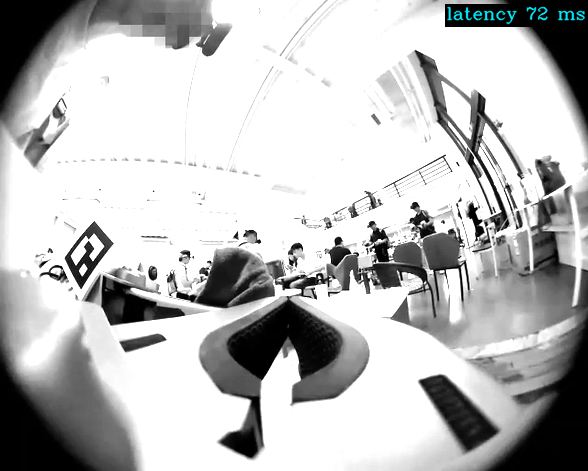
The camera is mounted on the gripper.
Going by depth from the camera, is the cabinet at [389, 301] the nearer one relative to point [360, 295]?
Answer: yes
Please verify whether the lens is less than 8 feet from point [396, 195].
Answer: no
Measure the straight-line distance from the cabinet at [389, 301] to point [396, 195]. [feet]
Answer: Looks like 20.8 feet.
